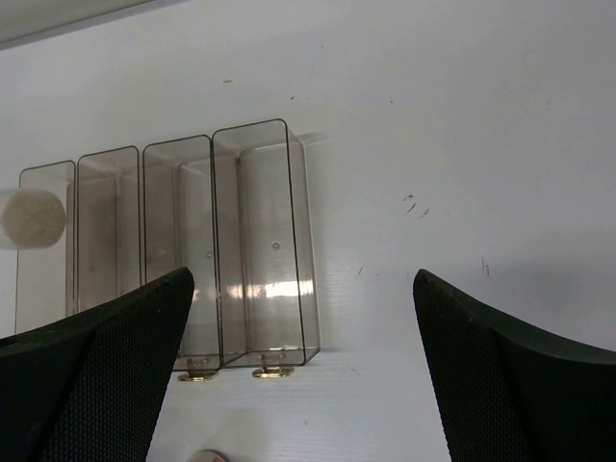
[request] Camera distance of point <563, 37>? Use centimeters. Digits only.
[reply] 36.7
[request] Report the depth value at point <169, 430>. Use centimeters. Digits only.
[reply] 40.8
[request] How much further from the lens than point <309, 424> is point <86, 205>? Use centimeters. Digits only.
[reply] 9.1
